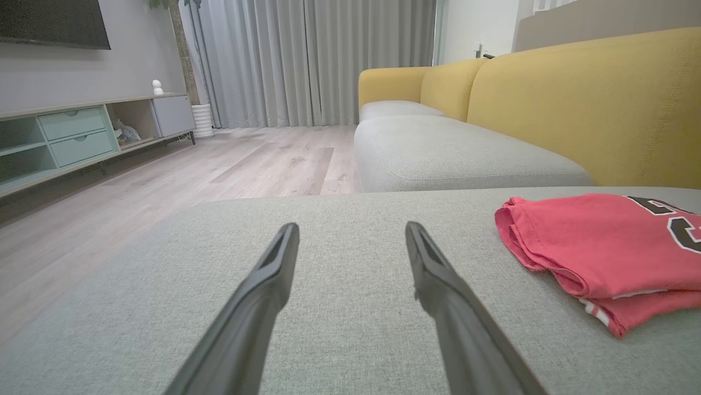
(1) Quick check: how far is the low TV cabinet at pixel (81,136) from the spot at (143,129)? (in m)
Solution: 0.72
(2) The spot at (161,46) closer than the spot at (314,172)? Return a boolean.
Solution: False
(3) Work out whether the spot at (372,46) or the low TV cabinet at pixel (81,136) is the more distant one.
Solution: spot at (372,46)
